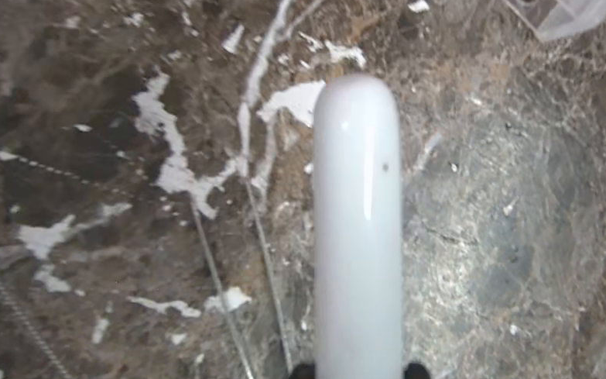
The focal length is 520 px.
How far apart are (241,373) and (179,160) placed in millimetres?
75

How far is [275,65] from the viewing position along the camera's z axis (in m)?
0.190

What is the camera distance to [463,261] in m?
0.201

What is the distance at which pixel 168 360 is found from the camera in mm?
201

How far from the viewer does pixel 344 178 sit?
0.074m

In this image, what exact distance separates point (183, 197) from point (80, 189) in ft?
0.113

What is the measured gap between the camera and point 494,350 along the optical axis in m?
0.205

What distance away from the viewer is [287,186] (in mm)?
195

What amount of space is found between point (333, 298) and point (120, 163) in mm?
133

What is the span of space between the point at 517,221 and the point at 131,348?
147 mm

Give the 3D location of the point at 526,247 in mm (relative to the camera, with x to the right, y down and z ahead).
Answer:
(88, 20, 201)

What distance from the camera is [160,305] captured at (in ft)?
0.653

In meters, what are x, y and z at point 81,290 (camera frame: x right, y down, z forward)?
(-0.075, 0.030, 0.197)

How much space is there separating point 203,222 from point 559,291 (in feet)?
0.455

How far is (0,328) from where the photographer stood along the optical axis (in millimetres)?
198

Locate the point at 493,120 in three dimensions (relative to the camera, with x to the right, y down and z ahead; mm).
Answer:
(74, -25, 195)

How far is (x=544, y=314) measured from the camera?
20.5cm

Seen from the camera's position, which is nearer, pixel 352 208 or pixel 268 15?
pixel 352 208

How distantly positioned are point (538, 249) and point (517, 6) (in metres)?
0.089

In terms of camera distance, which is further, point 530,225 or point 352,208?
point 530,225
